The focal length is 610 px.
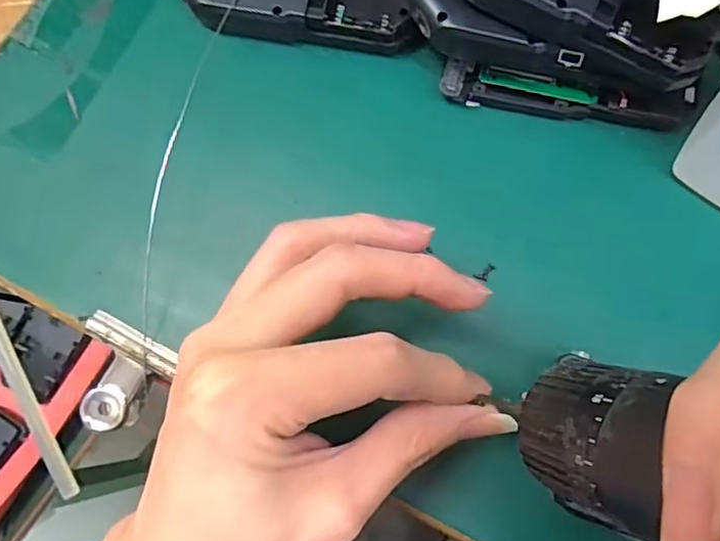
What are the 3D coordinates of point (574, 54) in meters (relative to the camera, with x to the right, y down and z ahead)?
(0.092, -0.091, 0.252)

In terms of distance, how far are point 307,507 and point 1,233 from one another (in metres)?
0.202

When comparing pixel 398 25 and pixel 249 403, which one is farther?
pixel 398 25

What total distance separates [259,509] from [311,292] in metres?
0.063

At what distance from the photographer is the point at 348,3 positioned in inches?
11.94

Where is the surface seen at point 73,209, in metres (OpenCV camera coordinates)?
(-0.129, -0.027, 0.292)

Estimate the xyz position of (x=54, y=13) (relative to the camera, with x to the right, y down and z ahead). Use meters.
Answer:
(-0.147, -0.124, 0.315)

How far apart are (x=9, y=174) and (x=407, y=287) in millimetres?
206

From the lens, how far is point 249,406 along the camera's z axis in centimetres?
16.2

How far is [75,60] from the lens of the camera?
30.8cm

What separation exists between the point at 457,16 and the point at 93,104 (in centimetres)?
17.5

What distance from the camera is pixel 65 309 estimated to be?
0.281 metres

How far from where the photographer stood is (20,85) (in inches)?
12.00

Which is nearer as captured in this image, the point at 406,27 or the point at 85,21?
the point at 406,27

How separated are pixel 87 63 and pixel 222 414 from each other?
219 mm

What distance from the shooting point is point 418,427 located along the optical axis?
0.196 m

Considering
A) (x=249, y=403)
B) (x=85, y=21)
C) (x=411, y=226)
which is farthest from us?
(x=85, y=21)

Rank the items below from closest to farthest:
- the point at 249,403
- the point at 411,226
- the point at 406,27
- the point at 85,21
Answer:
the point at 249,403 → the point at 411,226 → the point at 406,27 → the point at 85,21

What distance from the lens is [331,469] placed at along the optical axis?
0.181 meters

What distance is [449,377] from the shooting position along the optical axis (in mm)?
189

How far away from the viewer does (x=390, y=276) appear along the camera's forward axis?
193mm

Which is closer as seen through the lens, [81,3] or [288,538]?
[288,538]

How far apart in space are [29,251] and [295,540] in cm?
19.0
